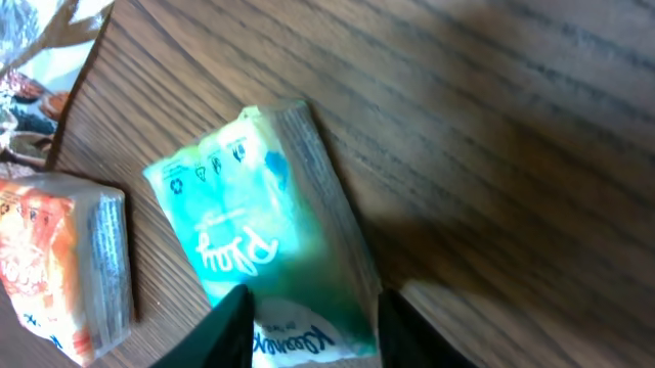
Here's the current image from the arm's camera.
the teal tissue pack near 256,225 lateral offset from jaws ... Left by 17mm.
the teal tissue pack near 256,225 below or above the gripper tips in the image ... Above.
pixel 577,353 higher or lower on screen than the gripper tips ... Lower.
